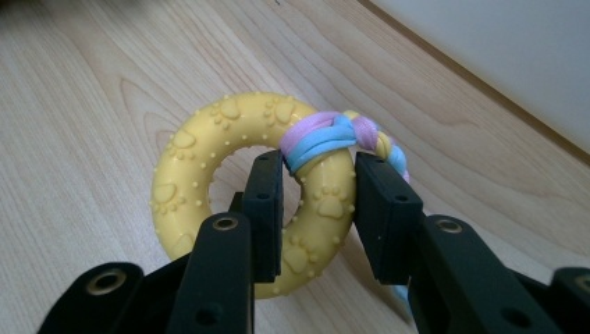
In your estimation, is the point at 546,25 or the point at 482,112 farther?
the point at 482,112

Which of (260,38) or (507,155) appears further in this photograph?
(260,38)

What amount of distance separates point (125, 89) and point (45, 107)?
4.7 centimetres

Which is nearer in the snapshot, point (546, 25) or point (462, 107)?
point (546, 25)

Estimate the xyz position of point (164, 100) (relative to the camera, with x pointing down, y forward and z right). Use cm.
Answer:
(-3.8, 17.1, -7.3)

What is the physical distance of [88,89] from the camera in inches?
6.95

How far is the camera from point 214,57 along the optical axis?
181 millimetres

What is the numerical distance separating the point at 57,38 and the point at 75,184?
10.6 cm

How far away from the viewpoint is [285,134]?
10.4cm

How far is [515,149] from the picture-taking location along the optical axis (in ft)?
0.495

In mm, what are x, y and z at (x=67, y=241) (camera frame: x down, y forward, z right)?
(36, 145, -110)

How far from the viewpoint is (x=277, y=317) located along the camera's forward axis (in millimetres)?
128

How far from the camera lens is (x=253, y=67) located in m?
0.177

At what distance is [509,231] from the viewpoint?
0.449 feet

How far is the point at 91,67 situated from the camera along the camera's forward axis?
18.3cm

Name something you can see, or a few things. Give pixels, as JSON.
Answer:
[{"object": "yellow ring toy", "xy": [202, 149]}, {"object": "pink-blue braided rope", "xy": [327, 137]}]

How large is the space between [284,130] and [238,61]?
94 millimetres

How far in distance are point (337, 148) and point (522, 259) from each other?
0.343 feet
